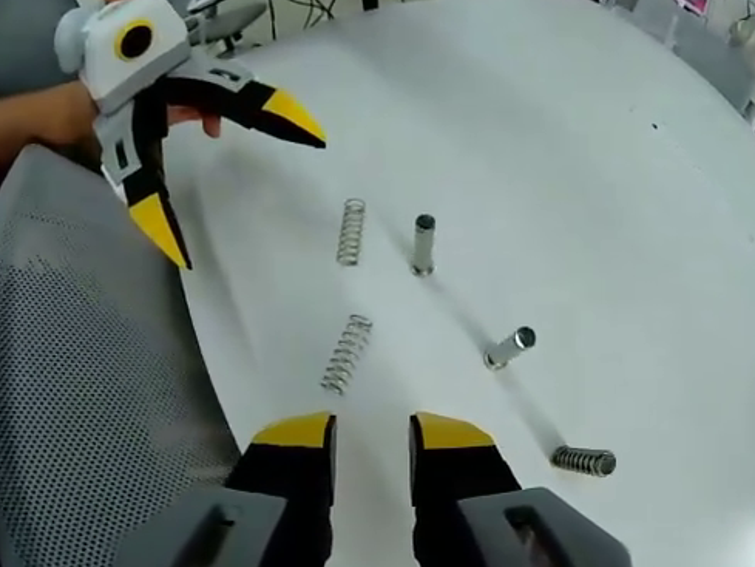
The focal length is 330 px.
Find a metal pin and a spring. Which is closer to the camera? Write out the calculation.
Metal pin: at (522, 340), depth: about 14.3 cm
Spring: at (354, 340), depth: about 21.5 cm
Compare the depths: 14.3 < 21.5
Answer: metal pin
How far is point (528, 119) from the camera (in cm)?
29.4
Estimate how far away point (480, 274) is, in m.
0.225
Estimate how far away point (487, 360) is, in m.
0.195
